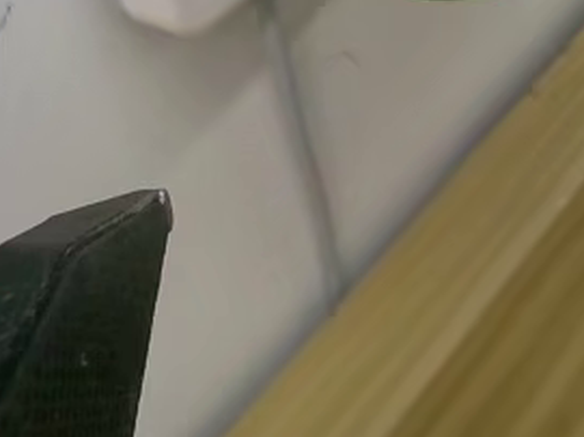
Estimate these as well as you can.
Along the camera's viewing axis, point (296, 259) is 14.2 inches out.
Of point (287, 373) and point (119, 50), the one in front from the camera's view is point (119, 50).
Point (503, 268) sits 14.4 inches from the camera.
The camera depth at point (136, 392) is 3.6 inches.
The vector from point (296, 259) to point (119, 50) has a length of 5.8 inches.
As far as I can tell, point (496, 145) is 15.8 inches from the camera.
The depth of point (462, 283) is 14.5 inches.
